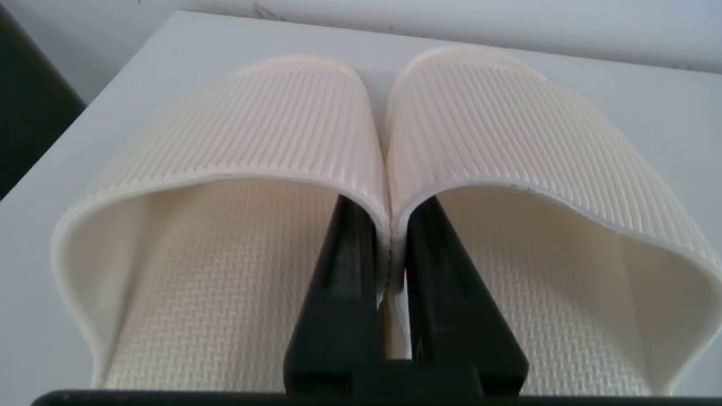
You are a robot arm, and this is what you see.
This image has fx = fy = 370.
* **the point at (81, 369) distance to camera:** 17.0cm
